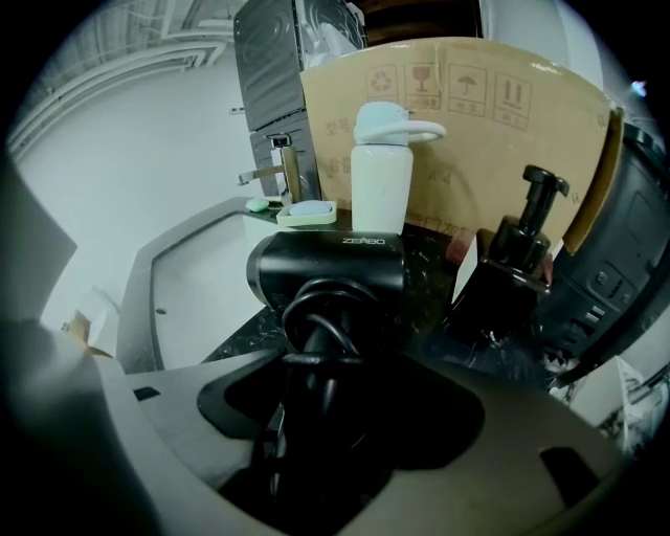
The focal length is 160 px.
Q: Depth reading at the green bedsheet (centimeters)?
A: Not visible
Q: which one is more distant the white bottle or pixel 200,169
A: pixel 200,169
